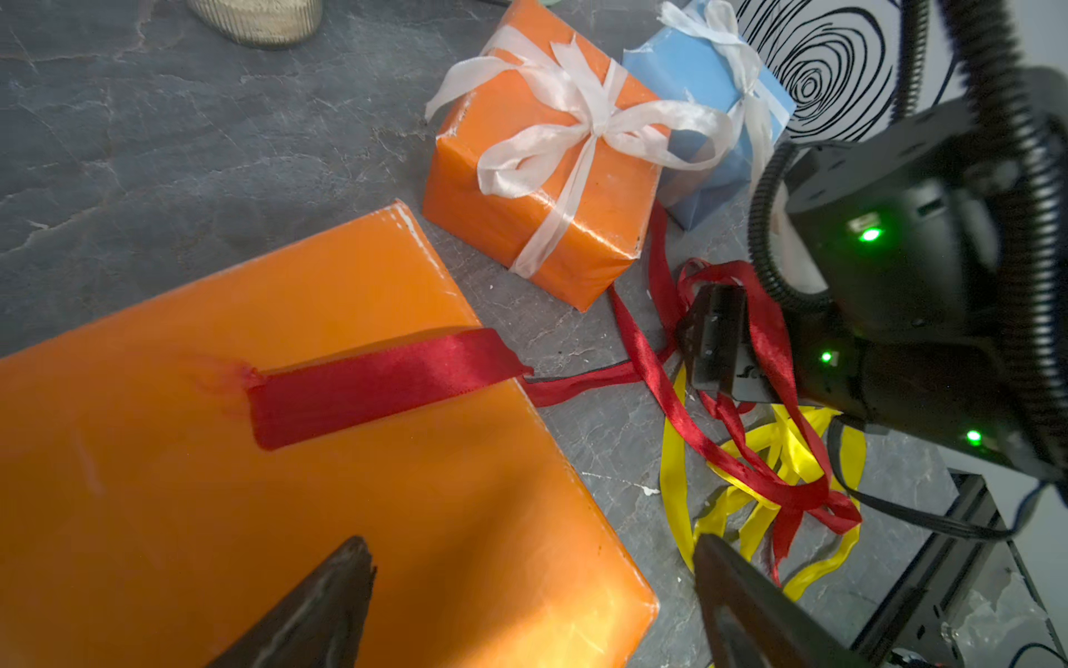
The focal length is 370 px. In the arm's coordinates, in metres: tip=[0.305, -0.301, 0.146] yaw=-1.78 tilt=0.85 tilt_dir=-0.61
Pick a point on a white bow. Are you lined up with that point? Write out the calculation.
White bow: pixel (517, 163)
Spot straight below the gripper: (491, 529)
Offset right in the image ≈ 0.018 m
Offset up in the image ≈ 0.163 m
Image right, in the arm's axes = (cos(yaw), sin(yaw)) = (cos(-1.78), sin(-1.78)) = (-0.208, -0.978)
Image up, in the arm's axes = (-sin(yaw), cos(yaw)) = (0.978, -0.208)
Move = offset right × image right + offset up × image up = 0.018 × (-0.208, -0.978) + 0.163 × (0.978, -0.208) = (0.156, -0.052) m
Goal = tip + move = (0.305, -0.301) + (0.156, -0.052) = (0.461, -0.353) m
Distance to move = √(0.156² + (-0.052)²) = 0.164 m
Lined up (within 0.02 m)? 0.164 ≥ 0.02, so no
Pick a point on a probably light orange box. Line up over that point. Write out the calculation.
Probably light orange box: pixel (164, 527)
Spot straight below the gripper: (491, 529)
Offset right in the image ≈ -0.085 m
Offset up in the image ≈ 0.004 m
Image right, in the arm's axes = (cos(yaw), sin(yaw)) = (cos(-1.78), sin(-1.78)) = (-0.208, -0.978)
Image up, in the arm's axes = (-sin(yaw), cos(yaw)) = (0.978, -0.208)
Move = offset right × image right + offset up × image up = -0.085 × (-0.208, -0.978) + 0.004 × (0.978, -0.208) = (0.022, 0.082) m
Goal = tip + move = (0.305, -0.301) + (0.022, 0.082) = (0.327, -0.219) m
Distance to move = √(0.022² + 0.082²) = 0.085 m
Lined up to begin with (within 0.02 m)? 0.085 ≥ 0.02, so no
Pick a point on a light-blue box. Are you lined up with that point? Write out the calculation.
Light-blue box: pixel (680, 65)
Spot straight below the gripper: (491, 529)
Offset right in the image ≈ 0.151 m
Offset up in the image ≈ 0.293 m
Image right, in the arm's axes = (cos(yaw), sin(yaw)) = (cos(-1.78), sin(-1.78)) = (-0.208, -0.978)
Image up, in the arm's axes = (-sin(yaw), cos(yaw)) = (0.978, -0.208)
Move = offset right × image right + offset up × image up = 0.151 × (-0.208, -0.978) + 0.293 × (0.978, -0.208) = (0.255, -0.209) m
Goal = tip + move = (0.305, -0.301) + (0.255, -0.209) = (0.560, -0.510) m
Distance to move = √(0.255² + (-0.209)²) = 0.330 m
Lined up (within 0.02 m)? 0.330 ≥ 0.02, so no
